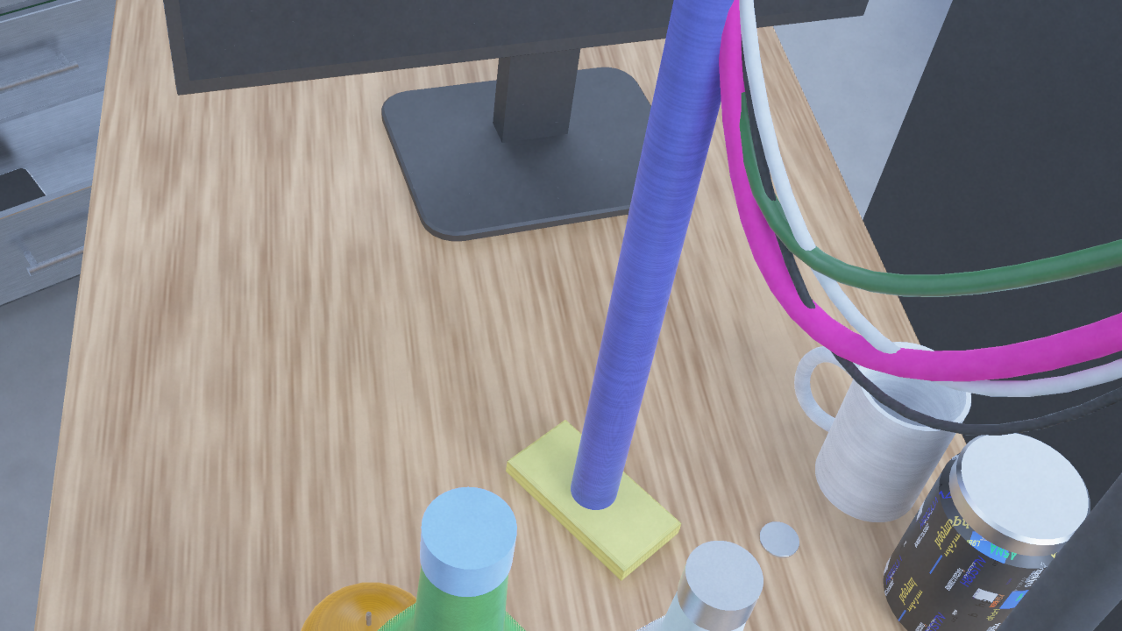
The distance between the lens and the monitor near [466, 129] is 0.961 m.
In camera coordinates, the mug near [876, 444] has a depth of 0.717 m.
The depth of the jar near [984, 535] is 0.632 m.
In this image, the depth of the coin near [779, 539] is roughly 0.748 m.
